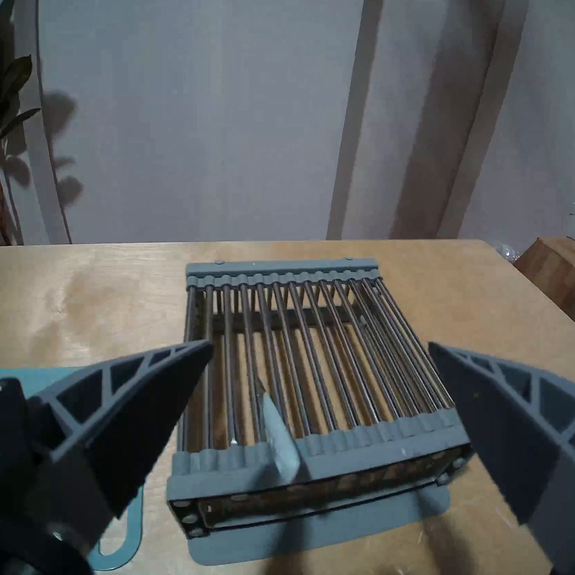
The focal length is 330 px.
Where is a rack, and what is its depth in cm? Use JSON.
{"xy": [314, 364], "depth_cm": 26.3}
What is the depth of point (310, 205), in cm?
161.0
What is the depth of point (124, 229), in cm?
162.0
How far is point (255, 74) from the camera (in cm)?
124.7
